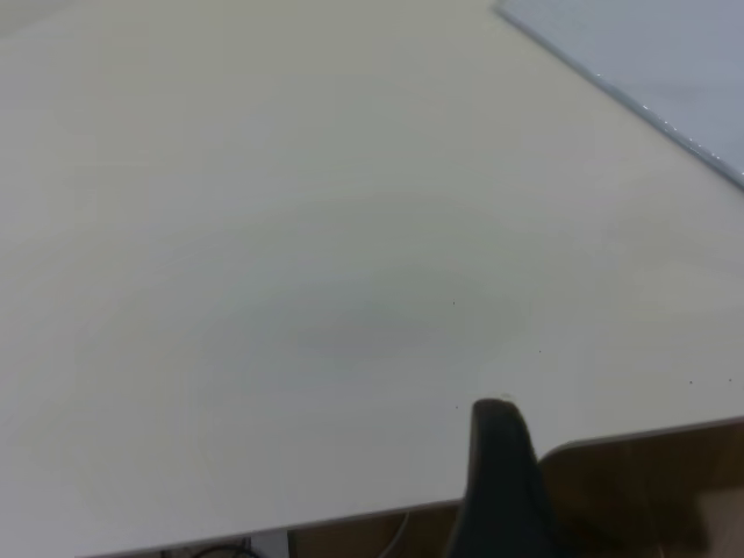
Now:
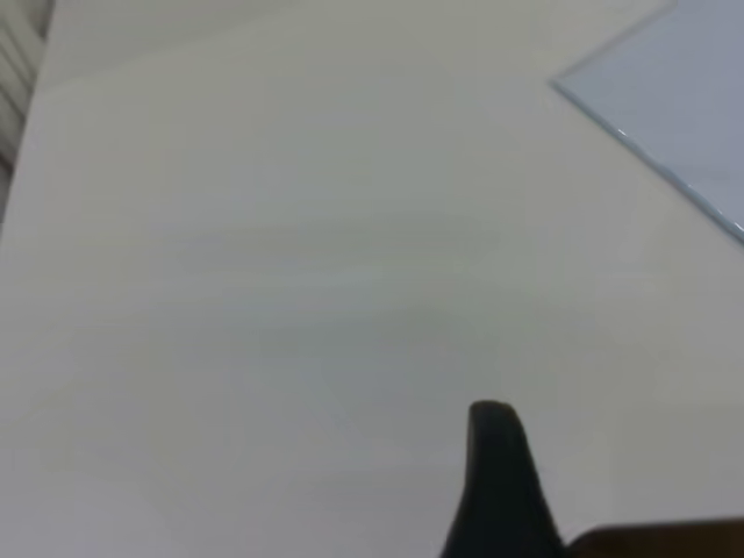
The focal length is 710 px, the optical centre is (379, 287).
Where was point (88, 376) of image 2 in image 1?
[32, 340]
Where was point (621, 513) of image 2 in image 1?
[590, 432]
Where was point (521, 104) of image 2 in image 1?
[466, 34]
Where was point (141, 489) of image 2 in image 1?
[95, 451]
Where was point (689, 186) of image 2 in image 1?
[641, 104]
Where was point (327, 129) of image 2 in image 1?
[267, 72]
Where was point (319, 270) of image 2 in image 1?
[267, 216]
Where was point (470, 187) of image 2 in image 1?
[418, 121]
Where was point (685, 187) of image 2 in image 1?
[636, 106]
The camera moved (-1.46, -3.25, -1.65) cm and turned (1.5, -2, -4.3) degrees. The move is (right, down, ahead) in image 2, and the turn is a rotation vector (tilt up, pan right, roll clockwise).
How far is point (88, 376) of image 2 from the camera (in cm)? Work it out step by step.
Match in image 1: (32, 340)
Lens distortion: small
Without the rotation = (32, 340) rotated by (-1.5, 2, 4.3) degrees = (58, 333)
Disparity in y = 333 - 376 = -43 px
Pixels from centre = 333 - 287 = 46 px
Depth = (focal length * move down - pixels from centre * move ahead) / disparity = (710 * (-3.25) - 46 * (-1.65)) / (-43) = (-2307.5 - (-75.9)) / (-43) = -2231.6 / (-43) = 51.9 cm
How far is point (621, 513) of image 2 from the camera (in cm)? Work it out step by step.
Match in image 1: (590, 432)
Lens distortion: small
Without the rotation = (590, 432) rotated by (-1.5, 2, 4.3) degrees = (606, 470)
Disparity in y = 470 - 513 = -43 px
Pixels from centre = 470 - 287 = 183 px
Depth = (focal length * move down - pixels from centre * move ahead) / disparity = (710 * (-3.25) - 183 * (-1.65)) / (-43) = (-2307.5 - (-301.95)) / (-43) = -2005.55 / (-43) = 46.6 cm
